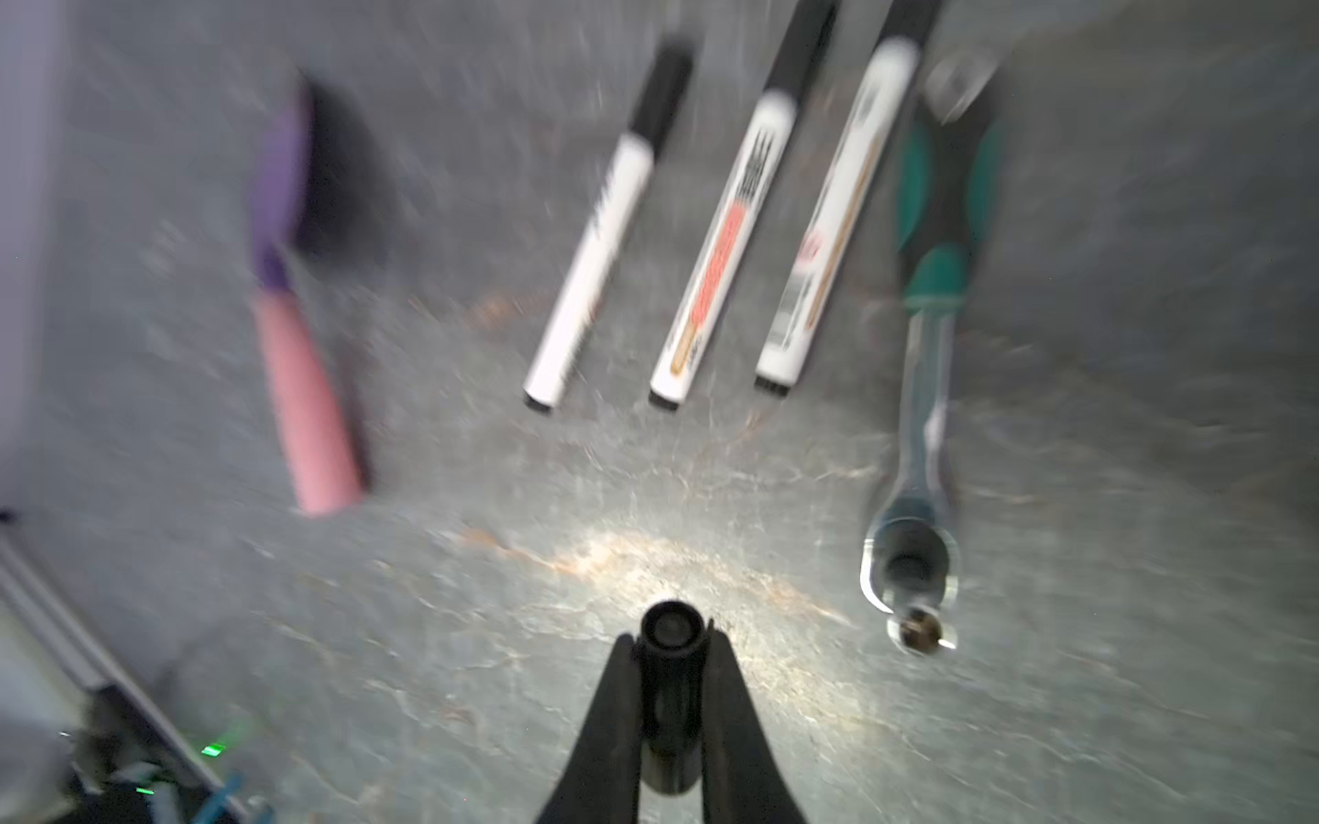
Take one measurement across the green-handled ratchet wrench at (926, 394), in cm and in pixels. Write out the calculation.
Real size ≈ 16.4 cm
Edges: (904, 649), (957, 54)
Apparent size = √((957 - 904)² + (649 - 54)²) = 597 px
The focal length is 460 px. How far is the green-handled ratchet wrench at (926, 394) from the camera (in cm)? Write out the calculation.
Distance = focal length · real size / apparent size = 460 · 16.4 / 597 = 12.6 cm
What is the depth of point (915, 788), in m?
0.157
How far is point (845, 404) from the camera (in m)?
0.158
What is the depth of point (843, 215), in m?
0.147
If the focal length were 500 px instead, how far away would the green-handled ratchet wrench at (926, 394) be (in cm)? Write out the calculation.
Distance = focal length · real size / apparent size = 500 · 16.4 / 597 = 13.7 cm
